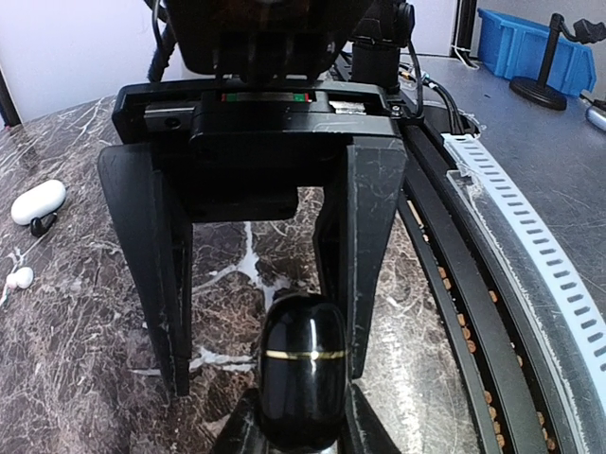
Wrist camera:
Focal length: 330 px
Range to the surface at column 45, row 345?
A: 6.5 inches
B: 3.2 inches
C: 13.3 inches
A
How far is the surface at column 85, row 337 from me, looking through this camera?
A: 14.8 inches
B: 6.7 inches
B
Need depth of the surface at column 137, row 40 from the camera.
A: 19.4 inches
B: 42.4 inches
A
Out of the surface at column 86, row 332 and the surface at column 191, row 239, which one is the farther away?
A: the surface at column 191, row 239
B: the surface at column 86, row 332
B
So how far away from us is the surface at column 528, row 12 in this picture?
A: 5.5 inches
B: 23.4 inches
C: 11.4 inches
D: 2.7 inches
B
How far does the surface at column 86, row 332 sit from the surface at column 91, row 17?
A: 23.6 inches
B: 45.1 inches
A
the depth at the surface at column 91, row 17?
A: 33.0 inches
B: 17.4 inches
B
